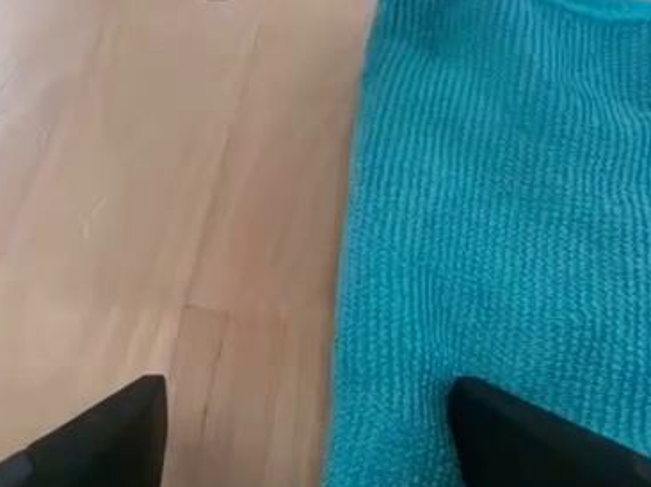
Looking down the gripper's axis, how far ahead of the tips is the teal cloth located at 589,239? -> 2.7 centimeters
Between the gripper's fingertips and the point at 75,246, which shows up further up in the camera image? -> the point at 75,246
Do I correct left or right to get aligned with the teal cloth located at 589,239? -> right
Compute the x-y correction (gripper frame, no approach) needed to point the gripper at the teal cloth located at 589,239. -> right 6.0 centimeters / up 2.8 centimeters
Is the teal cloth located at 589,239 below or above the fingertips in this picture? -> above
